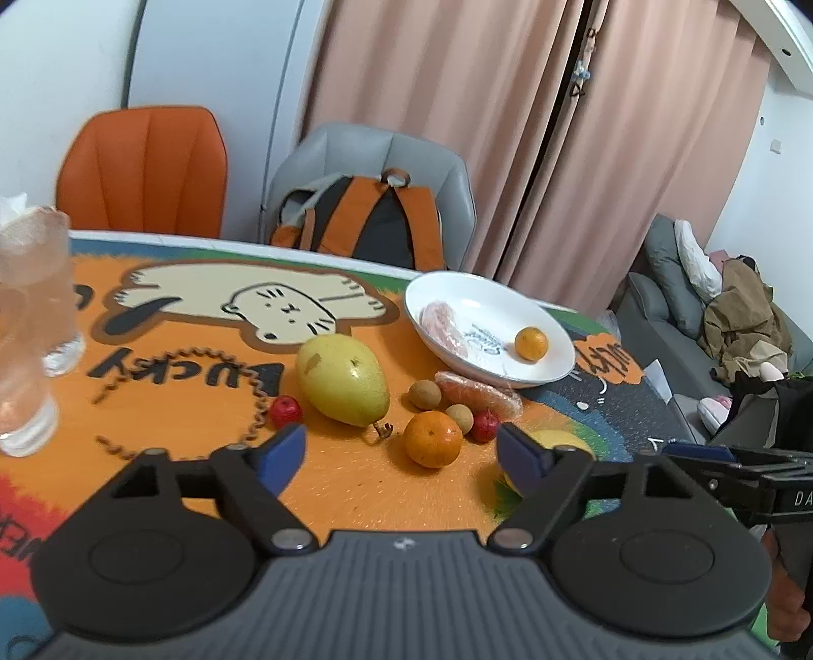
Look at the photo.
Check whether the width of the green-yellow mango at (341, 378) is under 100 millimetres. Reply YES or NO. YES
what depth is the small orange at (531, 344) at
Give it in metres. I'd estimate 0.402 metres.
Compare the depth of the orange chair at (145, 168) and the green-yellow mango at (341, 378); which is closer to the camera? Pretty sure it's the green-yellow mango.
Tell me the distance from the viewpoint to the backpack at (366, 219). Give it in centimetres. Roughly 72.7 centimetres from the viewpoint.
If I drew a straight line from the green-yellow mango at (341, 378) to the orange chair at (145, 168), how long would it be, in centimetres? It comes to 91.3 centimetres.
